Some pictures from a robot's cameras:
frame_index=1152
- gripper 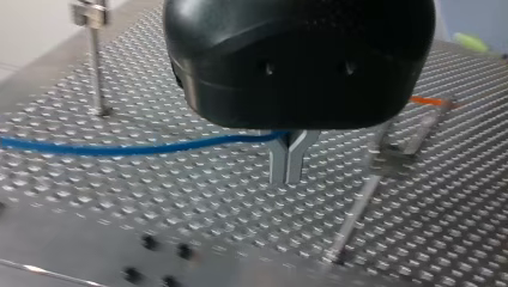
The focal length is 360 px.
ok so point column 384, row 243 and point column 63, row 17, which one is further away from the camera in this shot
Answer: Point column 63, row 17
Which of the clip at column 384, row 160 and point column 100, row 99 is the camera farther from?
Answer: Point column 100, row 99
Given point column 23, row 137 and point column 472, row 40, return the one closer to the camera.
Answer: Point column 23, row 137
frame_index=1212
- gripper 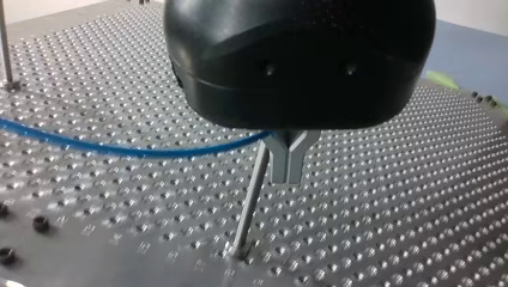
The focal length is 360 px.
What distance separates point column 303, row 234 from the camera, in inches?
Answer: 11.5 inches
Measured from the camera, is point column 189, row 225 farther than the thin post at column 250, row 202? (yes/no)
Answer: Yes
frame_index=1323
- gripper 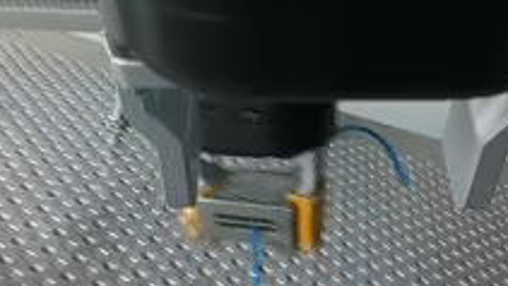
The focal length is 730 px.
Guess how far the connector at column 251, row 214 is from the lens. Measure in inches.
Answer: 13.4 inches
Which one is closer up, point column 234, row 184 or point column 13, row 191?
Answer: Point column 234, row 184
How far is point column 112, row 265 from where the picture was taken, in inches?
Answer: 18.9 inches
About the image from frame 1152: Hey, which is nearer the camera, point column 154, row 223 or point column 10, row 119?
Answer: Point column 154, row 223
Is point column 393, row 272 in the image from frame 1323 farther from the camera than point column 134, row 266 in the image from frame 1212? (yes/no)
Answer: Yes
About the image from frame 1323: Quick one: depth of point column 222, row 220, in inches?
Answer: 13.6 inches
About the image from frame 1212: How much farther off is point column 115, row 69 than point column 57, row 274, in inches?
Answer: 10.2 inches
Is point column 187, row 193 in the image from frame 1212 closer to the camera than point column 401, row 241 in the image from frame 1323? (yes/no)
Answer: Yes
